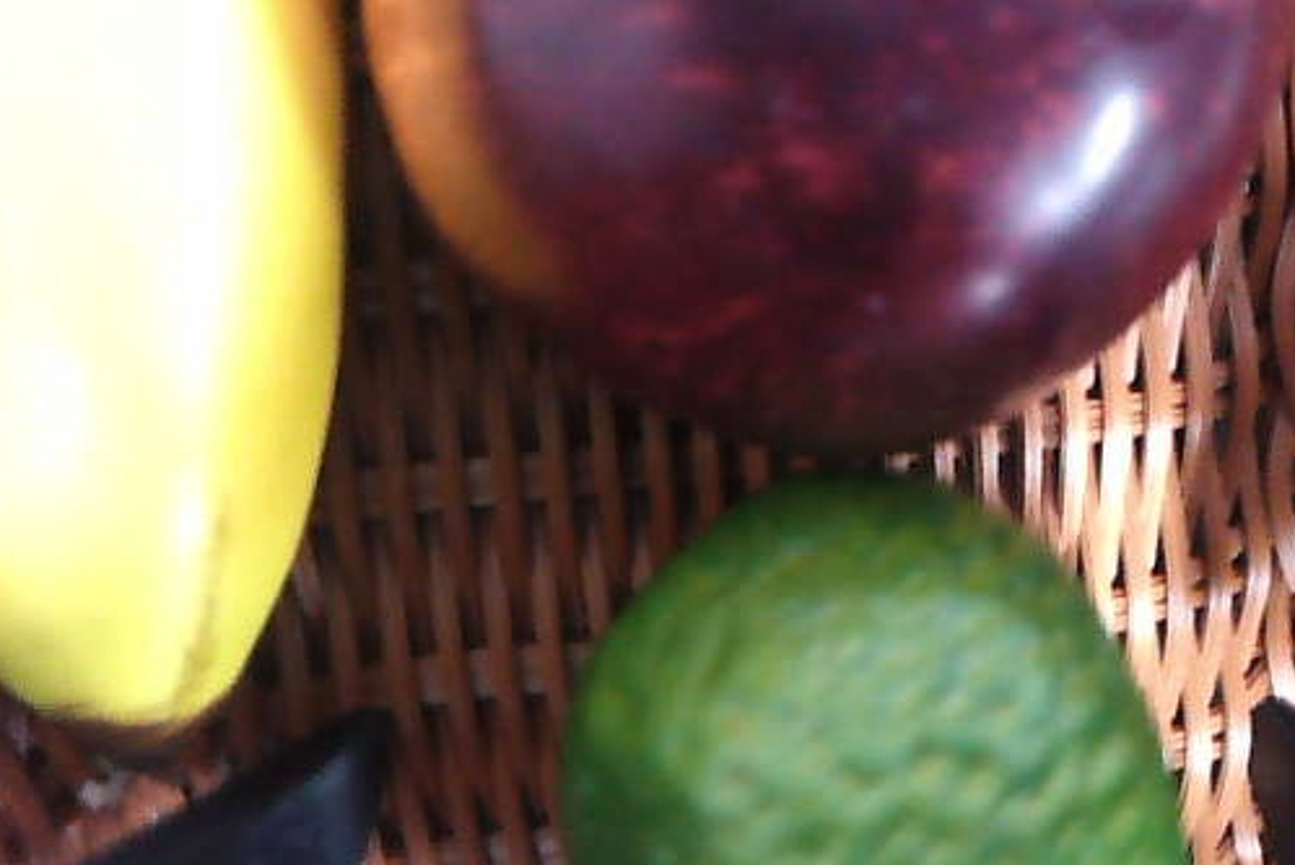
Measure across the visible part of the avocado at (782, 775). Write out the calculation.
Physical size ≈ 5.2 cm
Edge pixels: (567, 775), (1166, 775)
Size in the image = 1166 - 567 = 599 px
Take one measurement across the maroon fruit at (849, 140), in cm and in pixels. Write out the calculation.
Physical size ≈ 5.8 cm
Edge pixels: (398, 140), (1254, 140)
Size in the image = 1254 - 398 = 856 px
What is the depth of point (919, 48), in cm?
6.9
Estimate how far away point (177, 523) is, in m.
0.093
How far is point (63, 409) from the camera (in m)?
0.086
